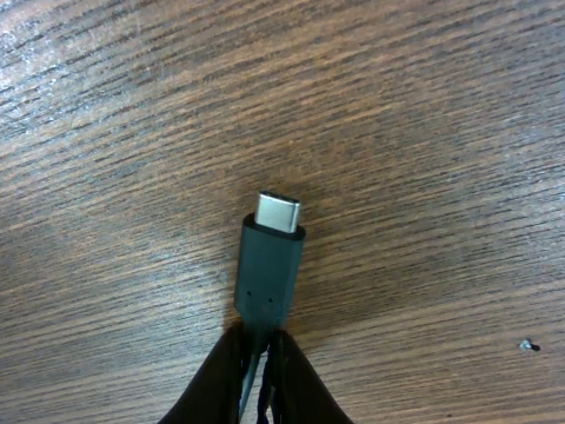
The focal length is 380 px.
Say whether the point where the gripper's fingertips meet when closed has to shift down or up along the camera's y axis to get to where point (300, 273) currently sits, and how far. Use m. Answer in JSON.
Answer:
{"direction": "up", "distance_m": 0.021}

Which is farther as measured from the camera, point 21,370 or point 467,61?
point 21,370

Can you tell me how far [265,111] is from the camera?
6.9 cm

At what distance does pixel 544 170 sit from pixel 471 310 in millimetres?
35

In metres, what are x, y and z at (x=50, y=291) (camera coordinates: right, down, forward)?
(-0.056, 0.019, 0.089)

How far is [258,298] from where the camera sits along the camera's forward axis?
0.084m

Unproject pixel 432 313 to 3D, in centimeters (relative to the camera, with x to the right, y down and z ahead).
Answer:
(3.5, 2.4, 9.1)

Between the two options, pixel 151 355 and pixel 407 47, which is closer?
pixel 407 47

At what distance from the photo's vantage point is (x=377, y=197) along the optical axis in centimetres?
7.7

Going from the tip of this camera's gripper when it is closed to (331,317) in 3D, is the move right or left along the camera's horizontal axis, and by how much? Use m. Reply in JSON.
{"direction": "right", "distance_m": 0.018}

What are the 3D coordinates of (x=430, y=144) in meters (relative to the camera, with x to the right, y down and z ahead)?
(0.027, -0.012, 0.072)

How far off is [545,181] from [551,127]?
0.011 m

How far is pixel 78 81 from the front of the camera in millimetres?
66

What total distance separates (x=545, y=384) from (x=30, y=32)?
0.139 metres

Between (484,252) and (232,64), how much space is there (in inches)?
2.50

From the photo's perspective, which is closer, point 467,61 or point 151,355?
point 467,61

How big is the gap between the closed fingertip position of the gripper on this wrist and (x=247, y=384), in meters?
0.009

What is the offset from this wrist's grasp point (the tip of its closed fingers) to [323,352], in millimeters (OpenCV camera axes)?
(17, 1, 2)

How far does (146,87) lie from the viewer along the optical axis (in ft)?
0.218

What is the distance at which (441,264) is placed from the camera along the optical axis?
8.4 centimetres

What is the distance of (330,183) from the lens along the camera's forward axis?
7.5cm

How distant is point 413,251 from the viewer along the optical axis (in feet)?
0.271

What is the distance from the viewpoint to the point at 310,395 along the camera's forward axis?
63 mm

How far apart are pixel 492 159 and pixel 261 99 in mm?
44

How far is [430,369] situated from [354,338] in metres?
0.022
